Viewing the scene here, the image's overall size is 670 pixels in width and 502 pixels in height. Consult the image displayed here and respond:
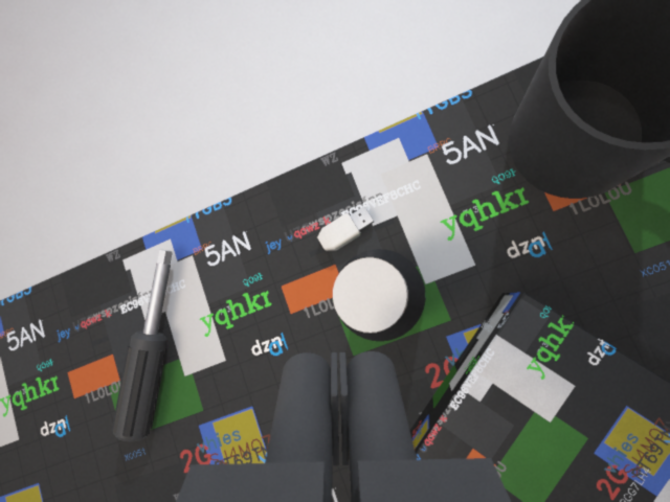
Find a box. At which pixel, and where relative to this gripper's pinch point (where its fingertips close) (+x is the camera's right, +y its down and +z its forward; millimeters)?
[552, 411], offset (101, 38, 81)

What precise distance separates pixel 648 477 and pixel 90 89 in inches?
52.58

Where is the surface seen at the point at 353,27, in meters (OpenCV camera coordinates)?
(0.043, -0.519, 0.997)

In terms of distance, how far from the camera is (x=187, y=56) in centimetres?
108.2

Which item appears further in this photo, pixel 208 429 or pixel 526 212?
pixel 208 429

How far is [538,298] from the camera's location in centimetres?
26.9

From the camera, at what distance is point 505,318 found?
0.216 meters

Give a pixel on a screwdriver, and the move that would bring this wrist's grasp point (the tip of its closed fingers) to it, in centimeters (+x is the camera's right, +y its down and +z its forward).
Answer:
(143, 365), offset (-13.2, 4.1, 17.3)

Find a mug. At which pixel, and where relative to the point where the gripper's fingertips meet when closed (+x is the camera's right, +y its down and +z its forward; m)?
(604, 93), offset (0.168, -0.136, 0.148)

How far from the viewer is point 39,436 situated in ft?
1.093

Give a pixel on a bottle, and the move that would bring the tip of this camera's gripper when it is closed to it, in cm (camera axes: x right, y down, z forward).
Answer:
[379, 295], offset (1.7, -2.0, 5.1)

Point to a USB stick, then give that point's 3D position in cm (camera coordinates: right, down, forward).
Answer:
(344, 229), at (0.7, -1.4, 28.8)

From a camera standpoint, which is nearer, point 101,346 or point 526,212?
point 526,212

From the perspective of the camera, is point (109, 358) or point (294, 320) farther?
point (109, 358)

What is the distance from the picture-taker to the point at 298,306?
300 mm

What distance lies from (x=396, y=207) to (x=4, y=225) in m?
1.260

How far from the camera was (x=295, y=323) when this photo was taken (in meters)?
0.300

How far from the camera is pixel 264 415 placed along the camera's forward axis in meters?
0.298

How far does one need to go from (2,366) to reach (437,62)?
93.0 cm

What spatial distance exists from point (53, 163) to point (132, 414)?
1093mm

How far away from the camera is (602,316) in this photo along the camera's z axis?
260 mm

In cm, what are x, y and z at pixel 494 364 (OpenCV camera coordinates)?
(7.8, 5.5, 20.9)
